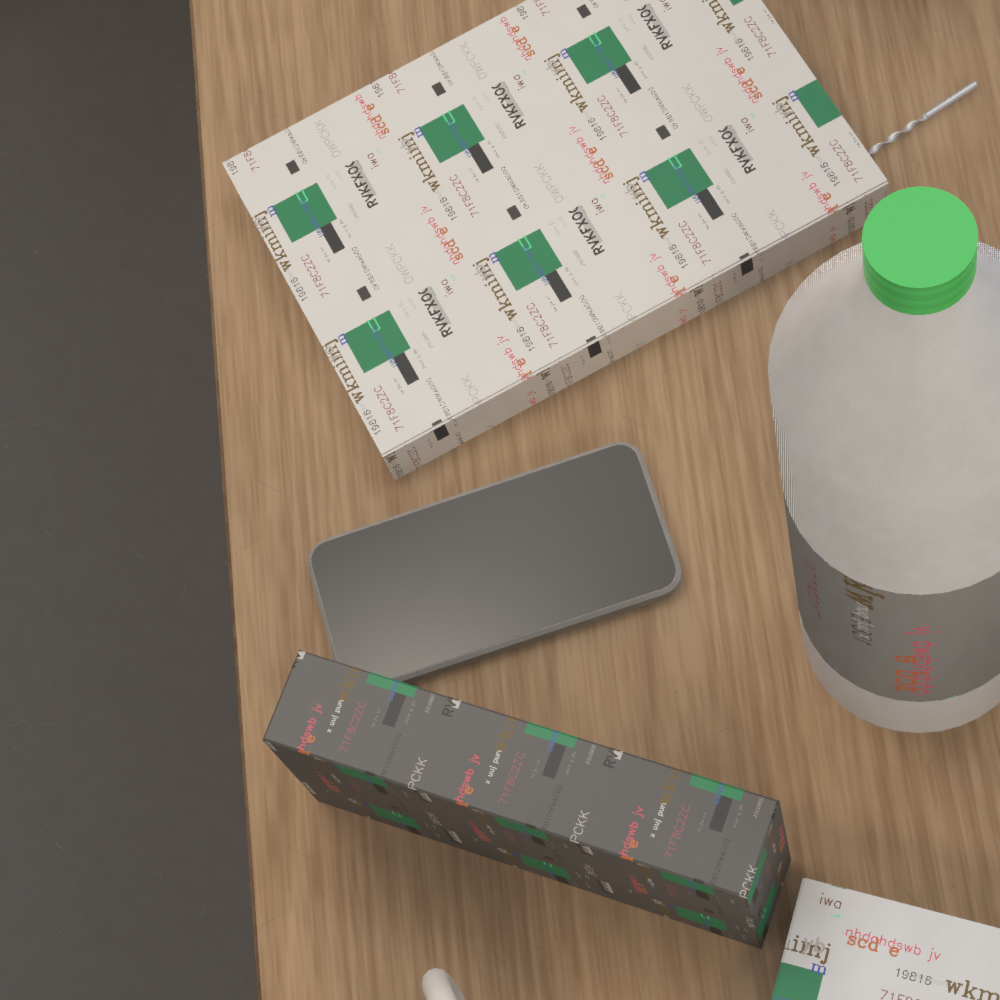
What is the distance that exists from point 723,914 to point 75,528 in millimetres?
1079

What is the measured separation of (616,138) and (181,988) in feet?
2.942

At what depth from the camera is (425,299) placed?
95.6 centimetres

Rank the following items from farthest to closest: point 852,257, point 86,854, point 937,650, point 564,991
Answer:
point 86,854 → point 564,991 → point 937,650 → point 852,257

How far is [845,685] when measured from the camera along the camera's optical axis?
861mm

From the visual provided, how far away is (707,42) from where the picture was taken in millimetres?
981

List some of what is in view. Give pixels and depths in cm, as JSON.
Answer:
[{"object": "bottle", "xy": [896, 464], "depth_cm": 66.2}, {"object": "box", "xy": [534, 797], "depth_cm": 80.6}]

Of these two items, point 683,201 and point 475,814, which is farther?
point 683,201

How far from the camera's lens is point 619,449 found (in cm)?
93.6

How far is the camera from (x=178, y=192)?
191.5 cm

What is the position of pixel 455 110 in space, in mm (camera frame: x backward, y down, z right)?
(-988, -164, -19)

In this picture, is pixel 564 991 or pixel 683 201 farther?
pixel 683 201

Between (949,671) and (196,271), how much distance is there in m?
1.167

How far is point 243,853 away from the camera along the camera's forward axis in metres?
1.695

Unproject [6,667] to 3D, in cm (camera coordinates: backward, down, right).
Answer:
(-178.0, 12.7, -37.5)

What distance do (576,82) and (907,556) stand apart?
0.347 meters

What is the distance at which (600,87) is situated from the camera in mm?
981

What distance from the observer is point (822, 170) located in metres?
0.949
